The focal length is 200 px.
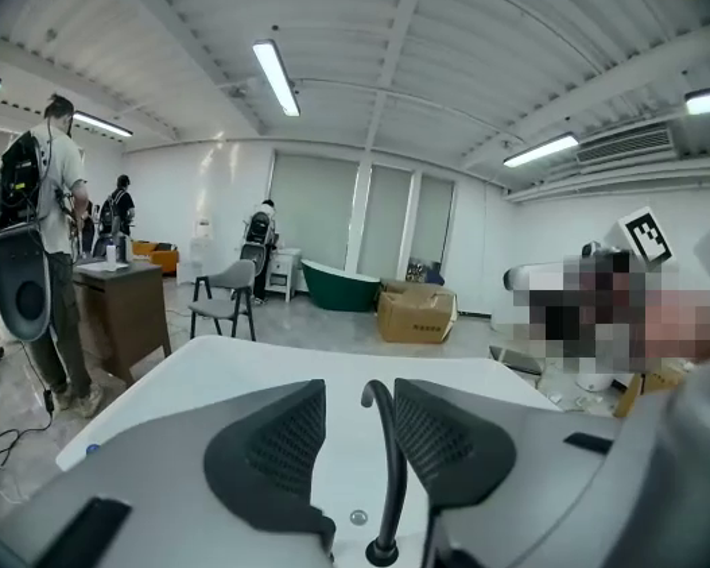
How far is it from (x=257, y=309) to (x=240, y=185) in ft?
7.79

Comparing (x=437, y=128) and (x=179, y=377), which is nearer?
(x=179, y=377)

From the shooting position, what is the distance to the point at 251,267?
1.69 metres

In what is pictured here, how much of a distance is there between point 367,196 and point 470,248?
2320mm

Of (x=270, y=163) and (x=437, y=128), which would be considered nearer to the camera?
(x=437, y=128)

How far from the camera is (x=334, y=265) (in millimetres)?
3784

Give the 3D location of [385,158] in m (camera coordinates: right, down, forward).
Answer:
(0.566, -2.312, 3.370)

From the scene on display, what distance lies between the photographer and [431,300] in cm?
233.9

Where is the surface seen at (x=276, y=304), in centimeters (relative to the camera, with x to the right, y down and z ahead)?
(-120.9, 31.6, 304.1)

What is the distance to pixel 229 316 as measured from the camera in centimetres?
136.1

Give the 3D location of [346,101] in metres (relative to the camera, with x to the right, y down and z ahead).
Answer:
(-0.118, -2.443, 2.182)

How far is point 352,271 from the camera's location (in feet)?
12.43

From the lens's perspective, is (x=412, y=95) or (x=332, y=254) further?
(x=332, y=254)

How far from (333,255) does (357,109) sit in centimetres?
242.6

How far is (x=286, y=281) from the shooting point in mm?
3191

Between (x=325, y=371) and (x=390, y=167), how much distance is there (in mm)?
3843

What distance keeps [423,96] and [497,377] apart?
9.488ft

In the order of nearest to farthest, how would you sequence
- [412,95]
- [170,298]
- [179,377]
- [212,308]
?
[179,377] < [212,308] < [412,95] < [170,298]

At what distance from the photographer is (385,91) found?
5.486 ft

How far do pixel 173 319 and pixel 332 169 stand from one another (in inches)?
134.65

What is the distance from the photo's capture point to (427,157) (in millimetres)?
3182

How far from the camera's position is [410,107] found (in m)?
2.11

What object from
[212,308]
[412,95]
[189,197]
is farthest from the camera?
[189,197]
